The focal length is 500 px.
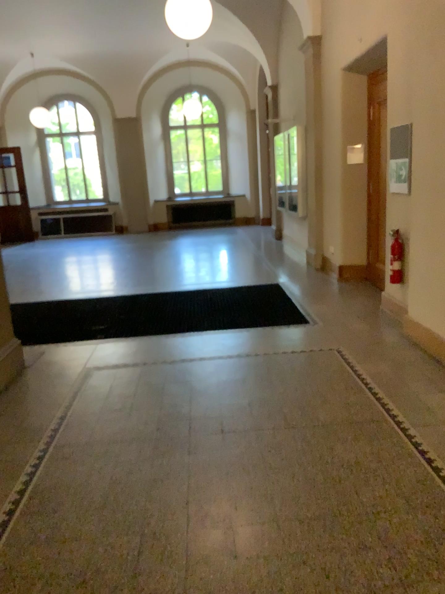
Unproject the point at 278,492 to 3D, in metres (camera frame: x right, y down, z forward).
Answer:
(0.27, 0.96, 2.39)

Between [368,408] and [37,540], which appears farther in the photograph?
[368,408]

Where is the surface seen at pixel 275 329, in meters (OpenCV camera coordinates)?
(0.52, 0.37, 4.78)

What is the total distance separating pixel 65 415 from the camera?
332 centimetres

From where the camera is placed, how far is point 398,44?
390 cm

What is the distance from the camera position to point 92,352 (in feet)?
14.7

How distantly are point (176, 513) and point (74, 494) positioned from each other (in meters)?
0.55

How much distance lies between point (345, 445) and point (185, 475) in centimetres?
89

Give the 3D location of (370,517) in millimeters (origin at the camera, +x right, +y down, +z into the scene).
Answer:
(652, 989, 2178)

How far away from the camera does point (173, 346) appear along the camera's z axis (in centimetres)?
454

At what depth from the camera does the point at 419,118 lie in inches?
148

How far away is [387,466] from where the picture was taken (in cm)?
255

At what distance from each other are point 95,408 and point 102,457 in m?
0.65

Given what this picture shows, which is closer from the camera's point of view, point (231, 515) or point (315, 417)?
point (231, 515)

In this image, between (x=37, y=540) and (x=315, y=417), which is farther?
(x=315, y=417)

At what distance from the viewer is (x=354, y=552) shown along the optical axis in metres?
1.99

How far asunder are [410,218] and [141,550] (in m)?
3.26

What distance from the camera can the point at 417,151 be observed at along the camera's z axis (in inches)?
152

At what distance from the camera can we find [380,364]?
12.5 ft

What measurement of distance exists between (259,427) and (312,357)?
1.19 metres

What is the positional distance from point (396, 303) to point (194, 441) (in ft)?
8.29
